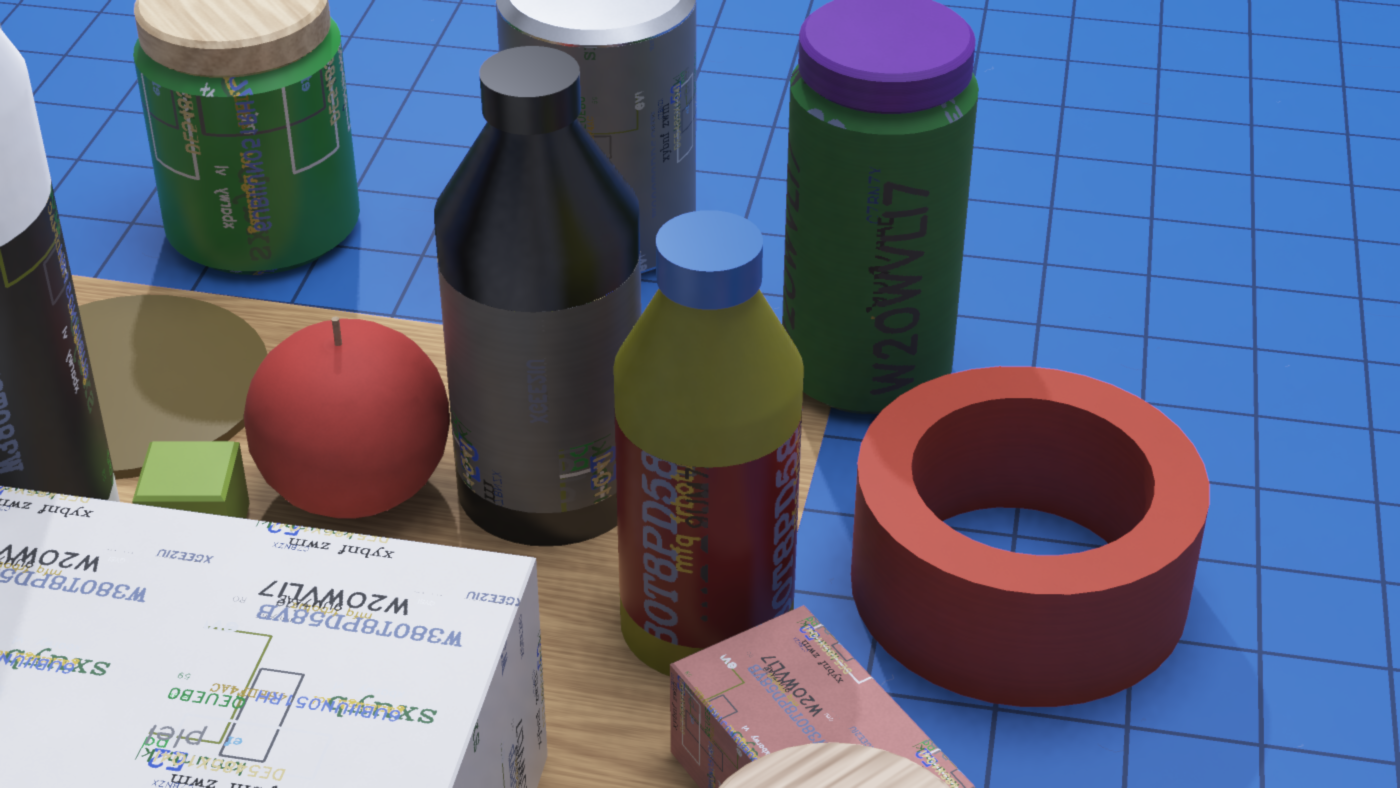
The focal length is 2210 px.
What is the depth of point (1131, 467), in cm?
71.1
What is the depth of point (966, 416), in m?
0.722
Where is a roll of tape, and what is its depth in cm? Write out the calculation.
Position in the image: (1019, 601)
Edge pixels: (855, 504), (1196, 569)
Span in the image = √((1196 - 855)² + (569 - 504)²) = 347 px
True span ≈ 10.6 cm
Distance from the camera = focal length × true span / span in the image = 2210 × 10.6 / 347 = 67.5 cm
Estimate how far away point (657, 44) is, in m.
0.794
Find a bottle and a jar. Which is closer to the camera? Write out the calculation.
Bottle: pixel (706, 447), depth ≈ 62.7 cm
Jar: pixel (877, 197), depth ≈ 72.6 cm
Depths: 62.7 < 72.6
Closer: bottle
